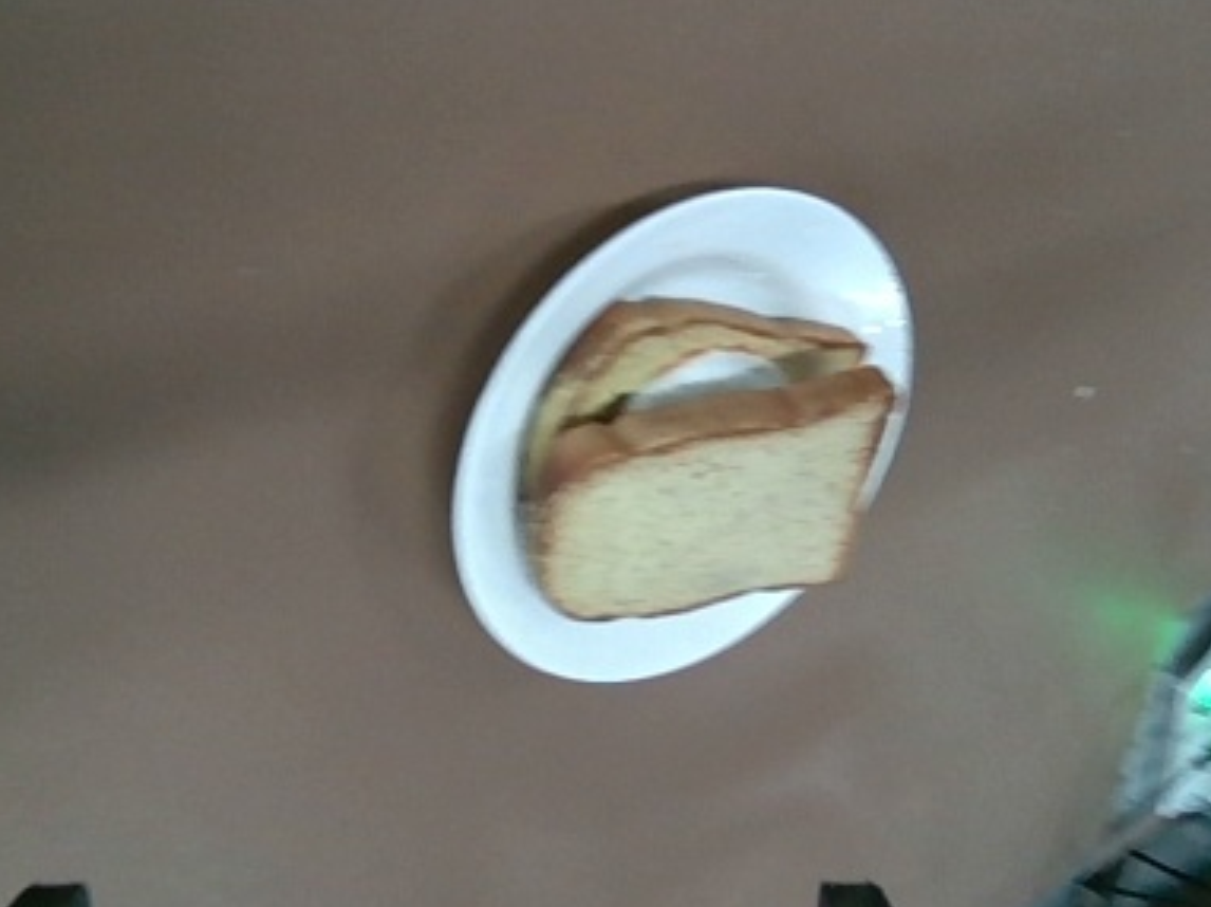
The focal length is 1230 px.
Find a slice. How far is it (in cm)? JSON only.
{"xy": [676, 508], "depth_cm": 47.5}
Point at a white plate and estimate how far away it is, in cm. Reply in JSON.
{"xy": [756, 248], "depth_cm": 48.2}
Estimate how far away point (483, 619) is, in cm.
48.7
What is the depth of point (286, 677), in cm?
48.5
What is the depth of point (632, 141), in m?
0.459
